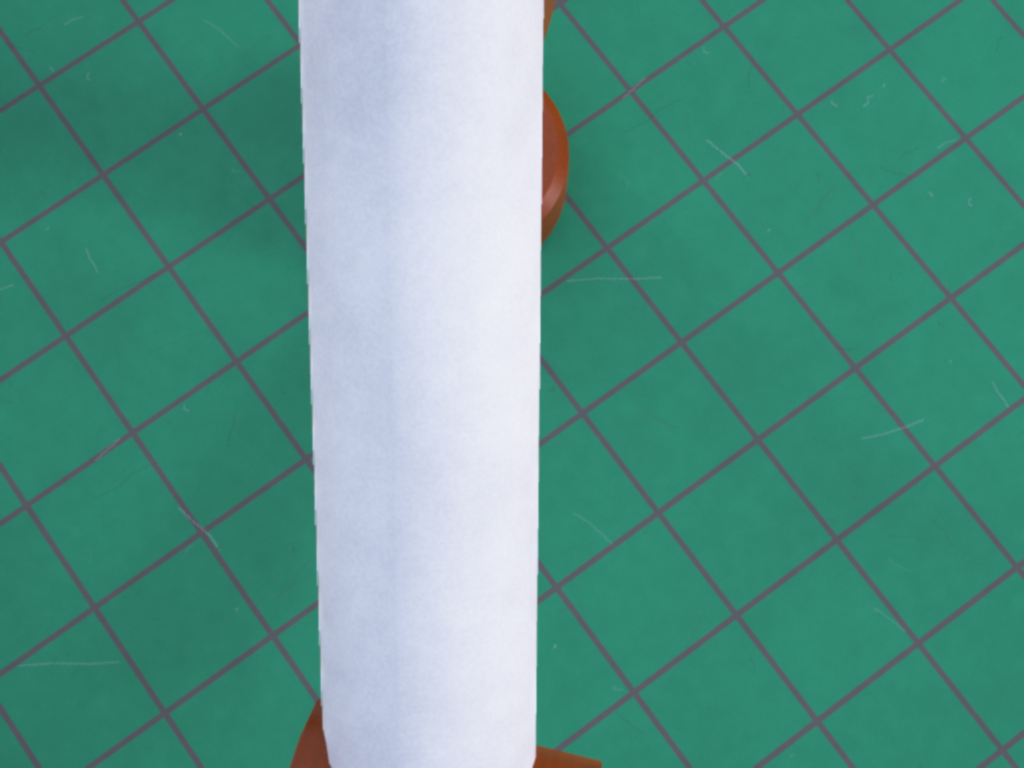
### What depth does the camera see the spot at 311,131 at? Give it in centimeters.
About 31.2 centimeters

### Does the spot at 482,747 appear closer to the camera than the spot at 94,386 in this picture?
Yes

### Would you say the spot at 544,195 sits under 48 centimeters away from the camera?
No

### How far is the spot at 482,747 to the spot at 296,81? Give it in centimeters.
About 37.7 centimeters

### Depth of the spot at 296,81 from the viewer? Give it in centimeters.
About 65.5 centimeters

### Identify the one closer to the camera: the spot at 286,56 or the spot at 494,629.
The spot at 494,629

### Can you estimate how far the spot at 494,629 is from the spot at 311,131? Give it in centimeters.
About 10.5 centimeters

